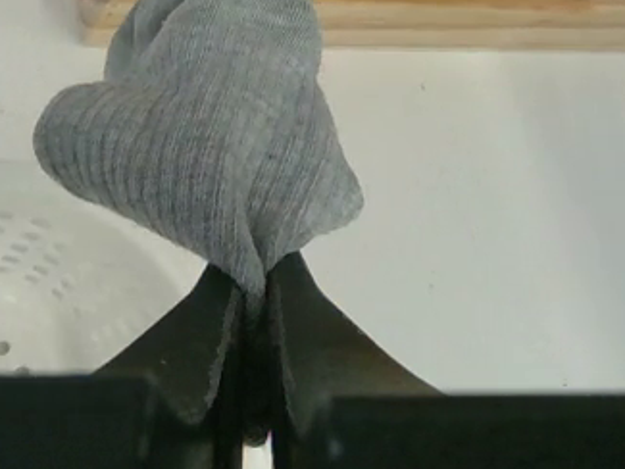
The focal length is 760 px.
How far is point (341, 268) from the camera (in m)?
0.366
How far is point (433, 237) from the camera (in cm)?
39.6
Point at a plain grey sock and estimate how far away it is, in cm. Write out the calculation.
Location: (202, 137)
Edges: (145, 226), (318, 25)
Span in pixels = √((318 − 145)² + (226 − 25)²) = 265 px
Physical span ≈ 4.8 cm
Depth = focal length × physical span / span in pixels = 760 × 4.8 / 265 = 13.8 cm
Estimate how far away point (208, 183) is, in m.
0.128
